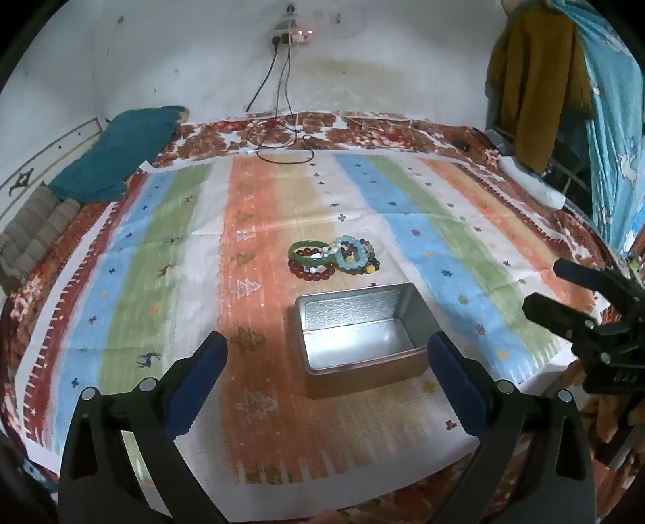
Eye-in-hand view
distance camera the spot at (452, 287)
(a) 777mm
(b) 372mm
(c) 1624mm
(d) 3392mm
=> b
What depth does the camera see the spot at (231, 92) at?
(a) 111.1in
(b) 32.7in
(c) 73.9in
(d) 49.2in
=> b
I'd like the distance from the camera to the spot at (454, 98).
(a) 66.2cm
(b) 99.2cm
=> b
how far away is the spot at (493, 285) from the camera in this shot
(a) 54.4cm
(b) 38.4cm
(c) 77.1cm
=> b
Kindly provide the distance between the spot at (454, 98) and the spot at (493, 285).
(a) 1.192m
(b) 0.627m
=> a
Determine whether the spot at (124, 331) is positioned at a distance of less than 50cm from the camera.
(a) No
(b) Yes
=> b
